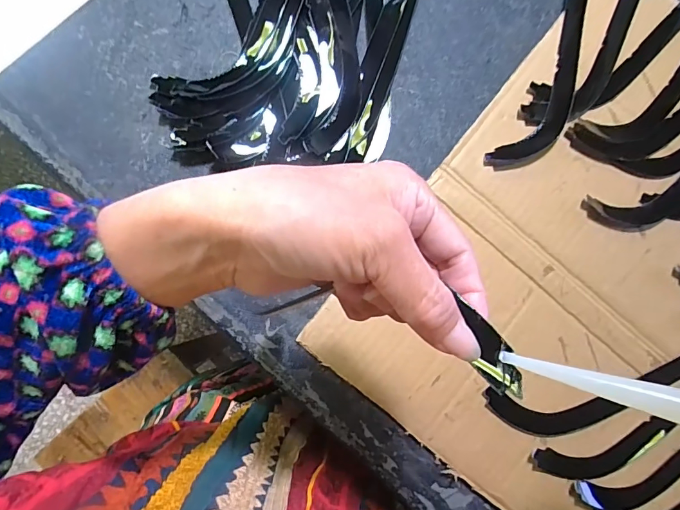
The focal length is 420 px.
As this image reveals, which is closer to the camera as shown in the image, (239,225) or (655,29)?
(239,225)

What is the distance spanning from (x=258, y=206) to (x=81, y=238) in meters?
0.069

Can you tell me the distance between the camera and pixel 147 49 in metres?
0.353

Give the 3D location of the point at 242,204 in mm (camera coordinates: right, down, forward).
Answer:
(-34, -17, 146)

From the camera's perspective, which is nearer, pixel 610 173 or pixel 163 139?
pixel 163 139

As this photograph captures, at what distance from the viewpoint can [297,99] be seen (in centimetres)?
35.0

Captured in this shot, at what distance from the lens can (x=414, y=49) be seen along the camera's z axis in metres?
0.383

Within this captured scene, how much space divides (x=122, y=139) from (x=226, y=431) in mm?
257

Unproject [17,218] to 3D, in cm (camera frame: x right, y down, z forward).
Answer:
(-11.6, -1.3, 14.9)

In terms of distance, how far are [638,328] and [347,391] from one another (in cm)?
26.5

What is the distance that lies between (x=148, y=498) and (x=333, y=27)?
37.9cm

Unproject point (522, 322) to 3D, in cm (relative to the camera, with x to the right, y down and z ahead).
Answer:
(15.3, 5.8, 35.0)

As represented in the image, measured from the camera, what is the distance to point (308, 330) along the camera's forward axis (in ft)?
1.098

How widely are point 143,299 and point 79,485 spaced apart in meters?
0.150

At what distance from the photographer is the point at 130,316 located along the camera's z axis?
6.63 inches

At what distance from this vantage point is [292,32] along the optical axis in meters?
0.358

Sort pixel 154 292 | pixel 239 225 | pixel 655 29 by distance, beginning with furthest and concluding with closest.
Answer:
pixel 655 29
pixel 154 292
pixel 239 225

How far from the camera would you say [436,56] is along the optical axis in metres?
0.386

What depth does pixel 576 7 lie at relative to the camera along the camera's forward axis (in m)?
0.409

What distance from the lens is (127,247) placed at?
0.155 m

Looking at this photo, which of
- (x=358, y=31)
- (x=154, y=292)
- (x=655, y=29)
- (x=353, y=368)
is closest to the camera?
(x=154, y=292)

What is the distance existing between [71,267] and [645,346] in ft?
1.433

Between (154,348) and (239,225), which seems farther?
(154,348)
